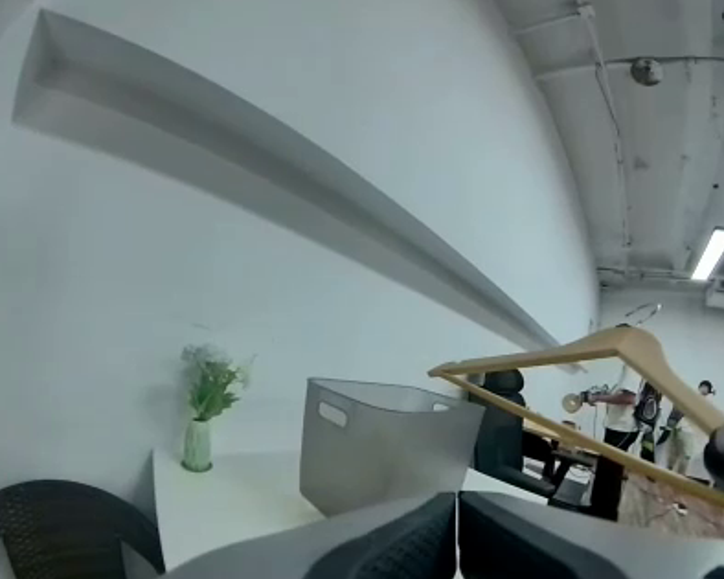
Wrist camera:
In the comparison between the surface at x=662, y=147 and the surface at x=395, y=552, the closer to the camera is the surface at x=395, y=552.
The surface at x=533, y=315 appears at a camera distance of 157.6 cm.
The surface at x=294, y=458 lies at a distance from the surface at x=395, y=129 of about 97.2 cm.
In this image, the depth of the surface at x=394, y=195 is roughly 81.3 cm.
The estimated depth of the surface at x=397, y=293 from the camera is 105.7 cm.
The range from the camera to the surface at x=395, y=129 is 81.9 cm.
The camera depth at the surface at x=294, y=458 is 67.0 cm.
Straight-line distance, the surface at x=394, y=195 to the surface at x=662, y=147: 300.4 cm.
